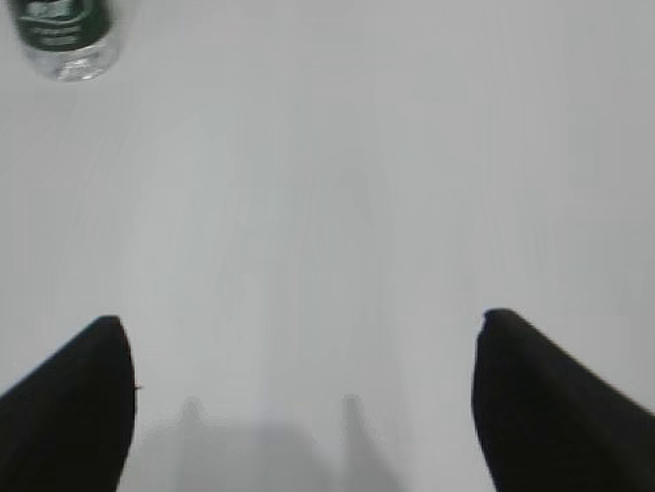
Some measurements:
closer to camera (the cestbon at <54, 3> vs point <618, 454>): point <618, 454>
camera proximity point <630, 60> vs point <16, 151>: point <16, 151>
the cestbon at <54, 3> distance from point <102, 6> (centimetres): 3.3
